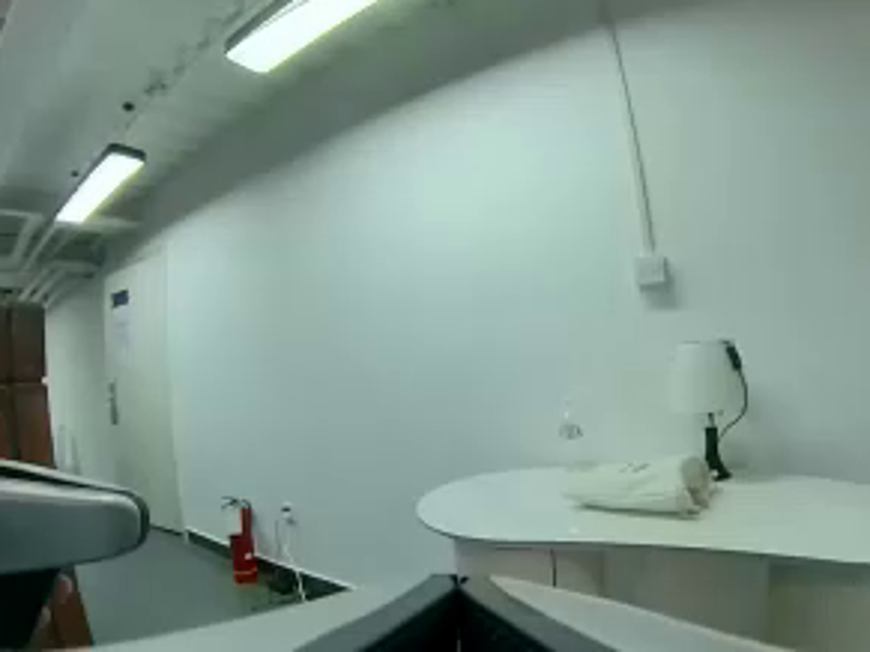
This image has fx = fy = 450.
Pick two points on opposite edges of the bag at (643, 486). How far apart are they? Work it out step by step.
Real size ≈ 34.6 cm
Edges: (566, 486), (713, 486)
Size in the image = 713 - 566 = 147 px
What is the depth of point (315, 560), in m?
2.076
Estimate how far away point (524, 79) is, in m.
1.448
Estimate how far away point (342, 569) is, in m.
1.984
